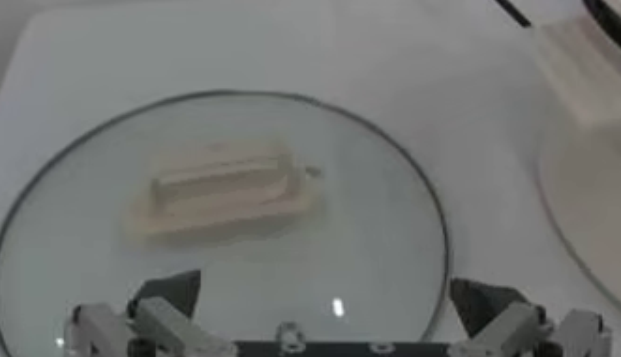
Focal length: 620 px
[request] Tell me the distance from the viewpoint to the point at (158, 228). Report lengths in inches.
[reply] It's roughly 13.9 inches from the lens.
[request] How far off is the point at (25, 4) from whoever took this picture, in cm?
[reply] I'd estimate 58.1 centimetres.
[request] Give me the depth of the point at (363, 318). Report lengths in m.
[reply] Roughly 0.340 metres.
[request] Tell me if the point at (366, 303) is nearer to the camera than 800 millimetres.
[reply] Yes
